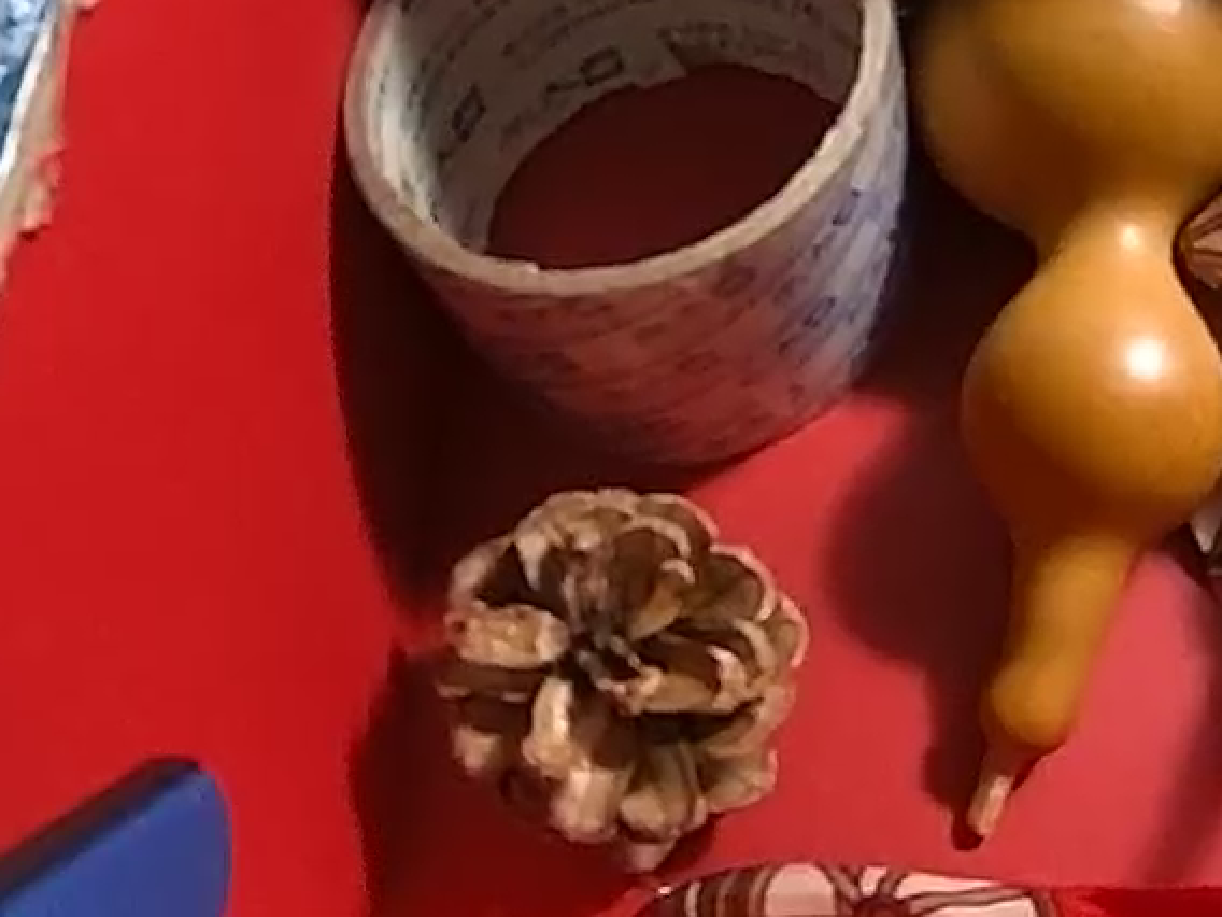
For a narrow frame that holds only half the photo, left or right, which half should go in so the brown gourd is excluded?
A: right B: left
B: left
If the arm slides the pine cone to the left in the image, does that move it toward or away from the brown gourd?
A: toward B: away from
B: away from
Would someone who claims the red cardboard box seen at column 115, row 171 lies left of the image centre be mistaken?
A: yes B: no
B: no
